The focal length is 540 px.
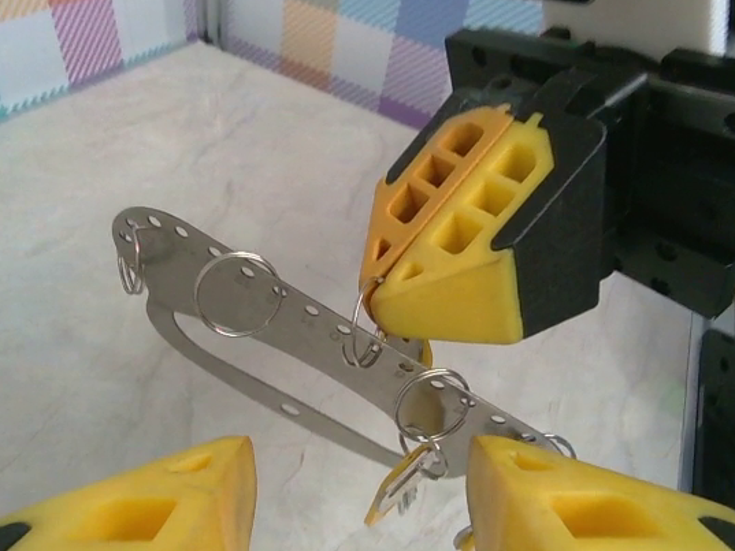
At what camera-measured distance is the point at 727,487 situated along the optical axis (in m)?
0.384

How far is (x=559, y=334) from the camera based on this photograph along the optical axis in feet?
1.553

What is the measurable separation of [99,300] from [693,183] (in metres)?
0.405

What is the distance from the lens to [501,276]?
5.05 inches

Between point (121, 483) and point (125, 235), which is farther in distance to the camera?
point (125, 235)

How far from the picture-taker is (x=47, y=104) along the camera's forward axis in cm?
58.8

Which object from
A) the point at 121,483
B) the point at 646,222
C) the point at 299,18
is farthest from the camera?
the point at 299,18

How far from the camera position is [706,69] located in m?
0.130

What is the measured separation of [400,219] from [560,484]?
3.65 inches

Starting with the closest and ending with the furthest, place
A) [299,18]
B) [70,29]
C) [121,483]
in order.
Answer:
[121,483], [70,29], [299,18]

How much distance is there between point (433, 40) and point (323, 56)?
17.4 centimetres

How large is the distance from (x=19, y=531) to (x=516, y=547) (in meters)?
0.060

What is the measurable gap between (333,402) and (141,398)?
5.19 inches

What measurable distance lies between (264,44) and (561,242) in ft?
2.583

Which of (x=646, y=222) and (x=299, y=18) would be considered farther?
(x=299, y=18)

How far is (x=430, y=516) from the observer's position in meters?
0.343

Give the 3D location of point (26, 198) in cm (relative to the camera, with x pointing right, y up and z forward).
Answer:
(-31.1, 7.0, 47.8)

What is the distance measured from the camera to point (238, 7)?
2.597ft

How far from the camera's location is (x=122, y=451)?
0.336m

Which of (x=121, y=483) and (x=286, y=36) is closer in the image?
(x=121, y=483)

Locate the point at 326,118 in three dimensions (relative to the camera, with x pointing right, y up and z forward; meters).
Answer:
(-0.052, 0.198, 0.669)

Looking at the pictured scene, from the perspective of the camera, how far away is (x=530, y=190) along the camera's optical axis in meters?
0.129

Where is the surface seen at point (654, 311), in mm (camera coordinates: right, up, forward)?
(274, -34, 516)
